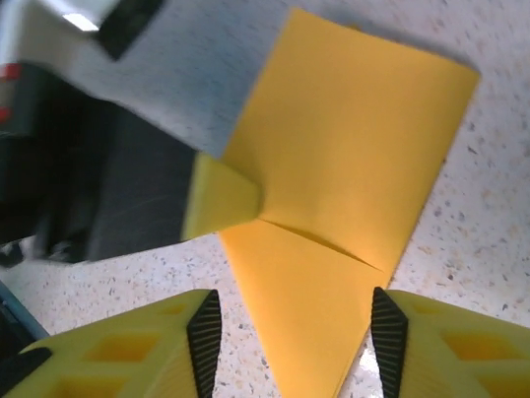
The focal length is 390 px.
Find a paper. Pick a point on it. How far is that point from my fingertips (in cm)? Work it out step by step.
Where the fingertips would meet: pixel (296, 308), depth ≈ 9.3 cm
Paper: pixel (350, 121), depth ≈ 17.8 cm
Forward = object depth - fingertip depth = 17.8 - 9.3 = 8.5 cm
Right of the fingertips ≈ 2.6 cm
Down from the fingertips ≈ -5.5 cm
Straight-line distance = √(forward² + right² + down²) = √(8.5² + 2.6² + (-5.5)²) = 10.5 cm
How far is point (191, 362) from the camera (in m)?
0.074
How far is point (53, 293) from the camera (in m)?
0.348
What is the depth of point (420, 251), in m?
0.171
